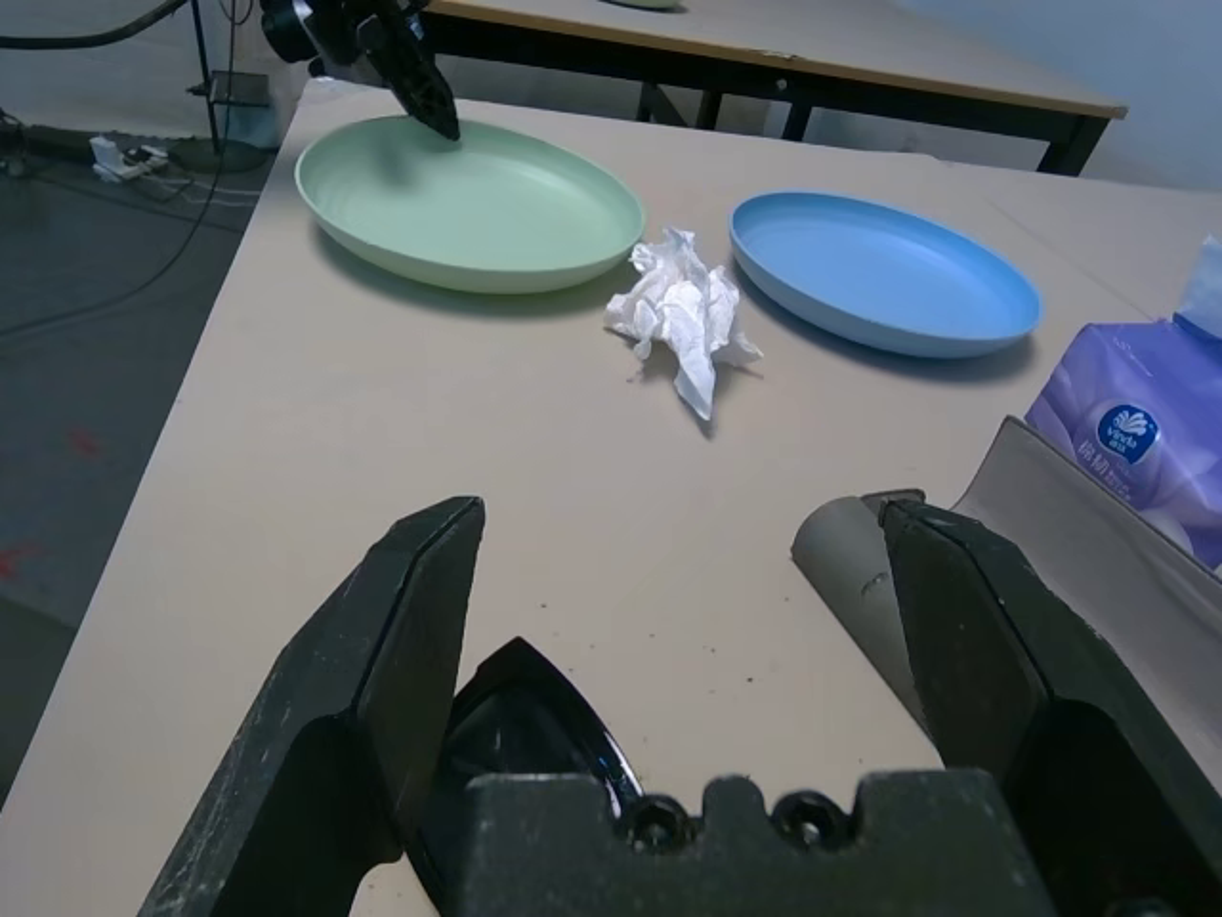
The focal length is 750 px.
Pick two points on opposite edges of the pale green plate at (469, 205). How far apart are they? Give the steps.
Real size ≈ 18.3 cm
Opposite edges: (297, 171), (636, 239)
Size in the image = sqrt((636 - 297)^2 + (239 - 171)^2) = 346 px
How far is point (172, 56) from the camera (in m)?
2.036
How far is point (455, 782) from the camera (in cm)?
17.6
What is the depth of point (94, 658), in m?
0.189
